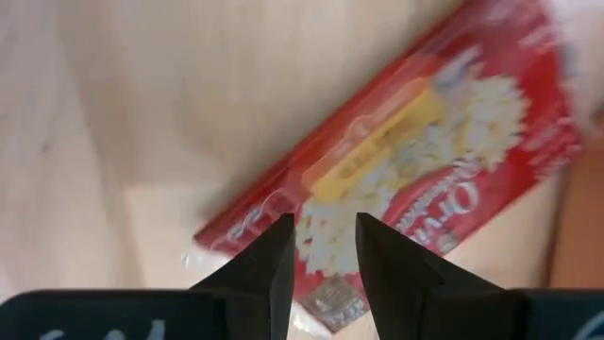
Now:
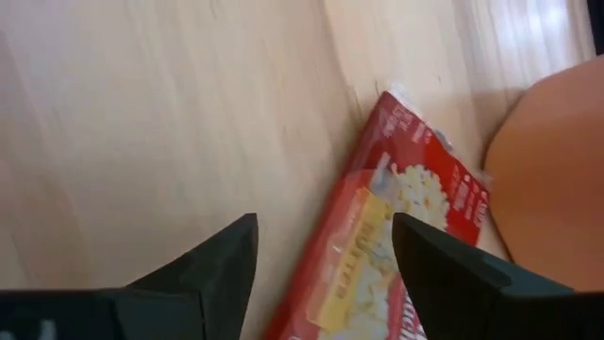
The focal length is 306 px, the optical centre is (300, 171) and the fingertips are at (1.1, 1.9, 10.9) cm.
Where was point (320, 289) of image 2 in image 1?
[325, 162]
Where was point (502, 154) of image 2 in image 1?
out of view
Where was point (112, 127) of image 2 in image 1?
out of view
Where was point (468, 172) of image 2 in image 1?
[573, 115]
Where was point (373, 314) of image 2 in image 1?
[374, 203]
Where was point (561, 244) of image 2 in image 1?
out of view
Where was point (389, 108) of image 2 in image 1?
out of view
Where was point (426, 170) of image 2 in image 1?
[516, 89]
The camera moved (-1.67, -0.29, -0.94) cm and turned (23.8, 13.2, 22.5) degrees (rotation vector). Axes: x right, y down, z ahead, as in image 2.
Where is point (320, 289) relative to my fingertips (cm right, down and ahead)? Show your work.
Same point in image 1: (325, 162)
Lens distortion: small
Corrected for the turn = (325, 162) rotated by (-23.8, -13.2, -22.5) degrees = (275, 297)
Shift in x = 275 − 320 = -45 px
Pixels from centre = 275 − 300 = -25 px
Depth = (focal length × move right − pixels from centre × move ahead) ÷ shift = (306 × (-1.67) − (-25) × (-0.94)) ÷ (-45) = (-511.02 − 23.5) ÷ (-45) = -534.52 ÷ (-45) = 11.9 cm
Right of the camera = (x − centre x) × depth ÷ focal length = (320 − 300) × 11.9 ÷ 306 = 0.8 cm
Down from the camera = (y − centre y) × depth ÷ focal length = (289 − 171) × 11.9 ÷ 306 = 4.6 cm
Offset = (right, down, depth) − fingertips = (0.8, 4.6, 11.9) − (1.1, 1.9, 10.9) = (-0.3, 2.7, 1.0) cm
Between the fingers? no
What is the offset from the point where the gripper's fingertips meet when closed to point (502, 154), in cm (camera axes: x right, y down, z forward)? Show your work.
Same point in image 1: out of view, so can't triangulate
Estimated depth ≈ 18.8 cm
Right of the camera = (x − centre x) × depth ÷ focal length = (502 − 300) × 18.8 ÷ 306 = 12.4 cm
Down from the camera = (y − centre y) × depth ÷ focal length = (154 − 171) × 18.8 ÷ 306 = -1.0 cm
Offset = (right, down, depth) − fingertips = (12.4, -1.0, 18.8) − (1.1, 1.9, 10.9) = (11.3, -2.9, 7.9) cm
Between the fingers? no
